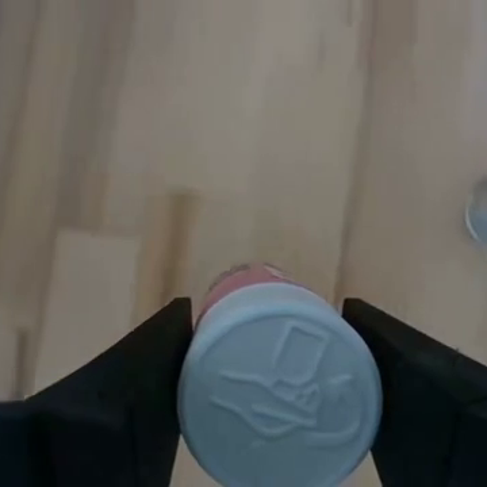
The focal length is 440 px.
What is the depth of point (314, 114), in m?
0.20
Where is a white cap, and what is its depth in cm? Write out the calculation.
Position in the image: (279, 386)
Opposite edges: (180, 375), (379, 375)
Size in pixels = 379 - 180 = 199 px
True size ≈ 3.6 cm
Distance = focal length * true size / size in pixels = 440 * 3.6 / 199 = 8.0 cm
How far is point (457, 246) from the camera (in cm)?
19.8
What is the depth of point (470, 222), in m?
0.20
